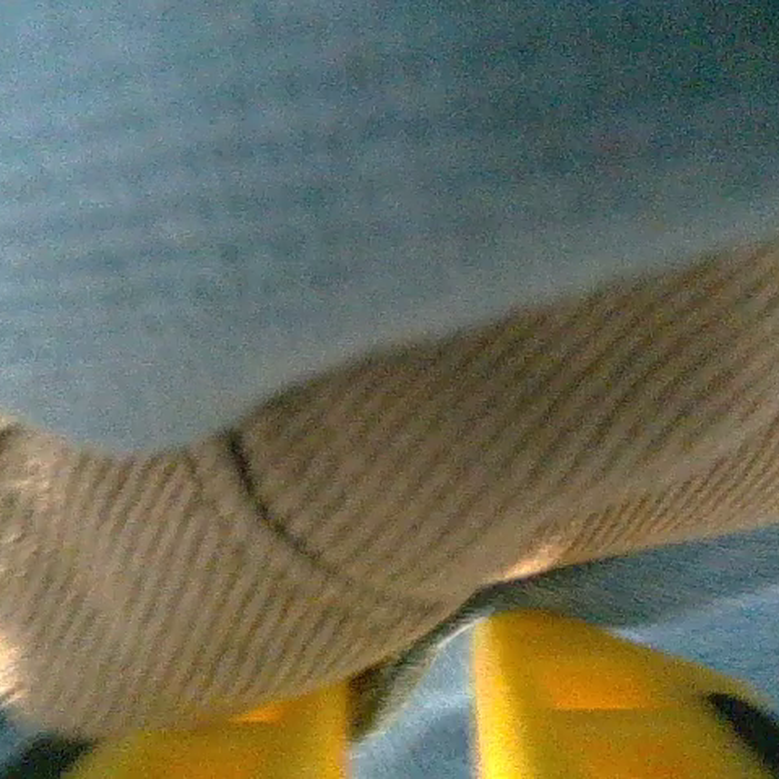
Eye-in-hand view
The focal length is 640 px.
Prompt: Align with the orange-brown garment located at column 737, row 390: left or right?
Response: Looks like right.

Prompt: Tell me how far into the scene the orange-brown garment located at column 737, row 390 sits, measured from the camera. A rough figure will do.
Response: The orange-brown garment located at column 737, row 390 sits about 52 mm away.

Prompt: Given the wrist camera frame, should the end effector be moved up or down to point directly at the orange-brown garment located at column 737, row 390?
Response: Needs to go up.

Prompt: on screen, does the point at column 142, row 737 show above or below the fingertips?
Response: The point at column 142, row 737 appears below the fingertips in the photo.

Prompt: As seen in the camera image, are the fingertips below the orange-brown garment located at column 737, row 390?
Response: Yes.

